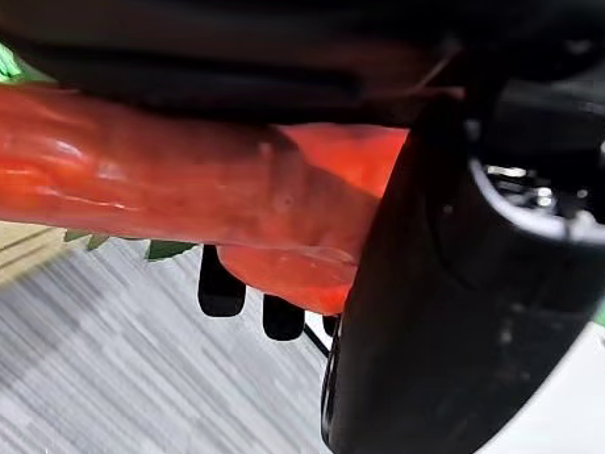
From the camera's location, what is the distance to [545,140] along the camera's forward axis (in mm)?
54

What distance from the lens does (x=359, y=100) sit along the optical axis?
0.212 feet

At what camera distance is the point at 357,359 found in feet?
0.247

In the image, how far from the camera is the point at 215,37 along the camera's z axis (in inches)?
2.10

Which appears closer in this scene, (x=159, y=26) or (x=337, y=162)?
(x=159, y=26)

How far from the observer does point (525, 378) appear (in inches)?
2.51

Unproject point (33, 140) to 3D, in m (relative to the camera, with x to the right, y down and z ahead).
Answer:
(-0.049, -0.016, 0.076)

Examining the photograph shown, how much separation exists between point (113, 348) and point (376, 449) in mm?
1092

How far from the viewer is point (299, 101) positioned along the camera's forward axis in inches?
2.66

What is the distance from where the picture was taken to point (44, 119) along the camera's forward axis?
76 millimetres

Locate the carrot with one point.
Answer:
[113, 174]

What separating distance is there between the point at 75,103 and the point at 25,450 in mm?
902

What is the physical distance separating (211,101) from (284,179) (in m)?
0.019

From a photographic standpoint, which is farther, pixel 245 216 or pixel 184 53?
pixel 245 216

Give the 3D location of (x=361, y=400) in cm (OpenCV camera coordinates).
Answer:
(1.2, 3.5, 7.8)

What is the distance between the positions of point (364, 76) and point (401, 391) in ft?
0.176

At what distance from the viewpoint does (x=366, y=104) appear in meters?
0.067
